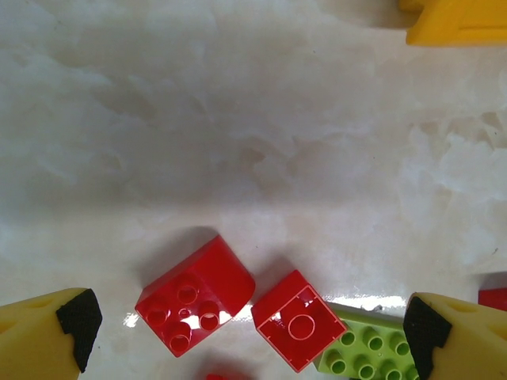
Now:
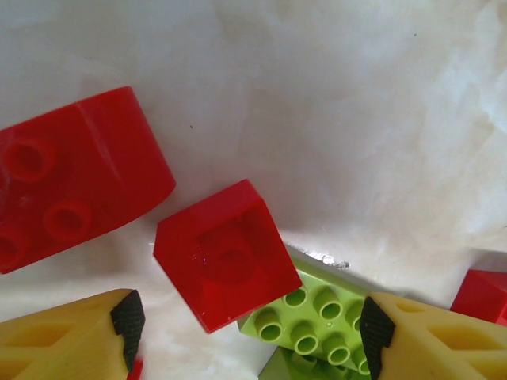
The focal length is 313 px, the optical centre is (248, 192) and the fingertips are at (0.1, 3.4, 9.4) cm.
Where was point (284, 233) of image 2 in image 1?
[329, 296]
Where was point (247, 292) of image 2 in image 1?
[314, 340]
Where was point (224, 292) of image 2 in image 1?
[300, 343]
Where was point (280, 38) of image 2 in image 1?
[295, 185]
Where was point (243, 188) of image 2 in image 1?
[295, 275]
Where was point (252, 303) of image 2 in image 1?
[319, 348]
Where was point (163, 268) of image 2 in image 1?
[262, 336]
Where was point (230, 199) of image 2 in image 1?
[289, 285]
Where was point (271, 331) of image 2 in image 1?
[338, 366]
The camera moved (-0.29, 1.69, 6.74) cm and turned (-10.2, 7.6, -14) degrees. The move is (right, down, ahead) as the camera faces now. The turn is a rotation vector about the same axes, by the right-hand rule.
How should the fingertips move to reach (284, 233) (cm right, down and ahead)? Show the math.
Same point in image 1: (329, 296)
Lens distortion: small
Without the rotation = (329, 296) rotated by (10.2, -7.6, 14) degrees = (265, 246)
Shift in x = 265 - 284 = -19 px
Pixels from centre = 265 - 248 = 17 px
Depth = (focal length * move right - pixels from centre * move ahead) / shift = (313 * (-0.29) - 17 * 6.74) / (-19) = (-90.77 - 114.58) / (-19) = -205.35 / (-19) = 10.8 cm
Right of the camera = (x - centre x) * depth / focal length = (284 - 248) * 10.8 / 313 = 1.2 cm
Down from the camera = (y - centre y) * depth / focal length = (233 - 192) * 10.8 / 313 = 1.4 cm
Offset = (right, down, depth) - fingertips = (1.2, 1.4, 10.8) - (0.1, 3.4, 9.4) = (1.1, -2.0, 1.4) cm
Between the fingers? no
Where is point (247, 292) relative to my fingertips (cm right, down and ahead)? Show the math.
Same point in image 1: (314, 340)
Lens distortion: small, but the point shifts too little to triangulate reliably
Depth ≈ 9.0 cm
Right of the camera = (x - centre x) * depth / focal length = (247 - 248) * 9.0 / 313 = 0.0 cm
Down from the camera = (y - centre y) * depth / focal length = (292 - 192) * 9.0 / 313 = 2.9 cm
Offset = (right, down, depth) - fingertips = (0.0, 2.9, 9.0) - (0.1, 3.4, 9.4) = (-0.1, -0.5, -0.4) cm
Between the fingers? yes
